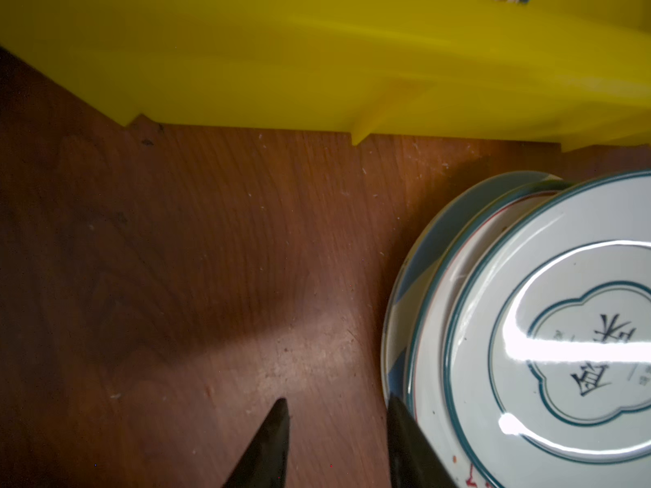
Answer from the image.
**Question:** Is the surface at (446, 253) less than 6 cm away from where the picture was taken? Write 1 for yes and 0 for no.
**Answer:** 0

**Question:** Where along the depth axis is the surface at (604, 308), counting from the camera? In cm, please. Roughly is fine.
**Answer:** 14 cm

**Question:** More than 3 cm between the camera and the surface at (619, 53)? Write 1 for yes and 0 for no.
**Answer:** 1

